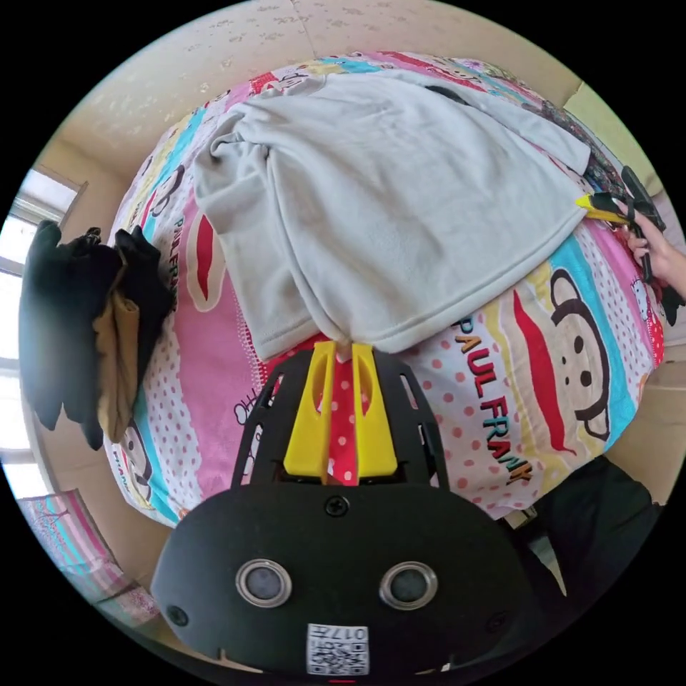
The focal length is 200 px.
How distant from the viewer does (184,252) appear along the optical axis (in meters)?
0.243

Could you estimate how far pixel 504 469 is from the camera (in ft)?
0.412

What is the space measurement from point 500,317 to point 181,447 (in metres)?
0.443

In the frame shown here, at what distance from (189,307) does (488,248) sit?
39.1 cm

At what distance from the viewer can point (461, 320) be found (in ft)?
0.588

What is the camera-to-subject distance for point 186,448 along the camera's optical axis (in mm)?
215

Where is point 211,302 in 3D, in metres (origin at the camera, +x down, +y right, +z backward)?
(-0.064, -0.180, -0.228)

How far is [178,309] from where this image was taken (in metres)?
0.239

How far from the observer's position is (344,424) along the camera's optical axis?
176 millimetres

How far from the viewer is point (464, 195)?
174 millimetres

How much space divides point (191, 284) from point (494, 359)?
0.396 meters

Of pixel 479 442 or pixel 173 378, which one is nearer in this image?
pixel 479 442

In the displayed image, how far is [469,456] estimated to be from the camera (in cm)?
15.3

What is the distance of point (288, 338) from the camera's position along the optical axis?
192 millimetres

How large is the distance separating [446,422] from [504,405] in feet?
0.200

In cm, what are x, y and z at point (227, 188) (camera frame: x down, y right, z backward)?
(-21.6, -15.8, -18.7)

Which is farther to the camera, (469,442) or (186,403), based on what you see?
(186,403)

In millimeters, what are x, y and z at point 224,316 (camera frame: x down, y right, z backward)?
(-42, -154, -223)

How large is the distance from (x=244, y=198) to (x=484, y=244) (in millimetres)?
293

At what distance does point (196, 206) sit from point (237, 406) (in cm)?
35.4

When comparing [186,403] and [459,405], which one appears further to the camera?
[186,403]
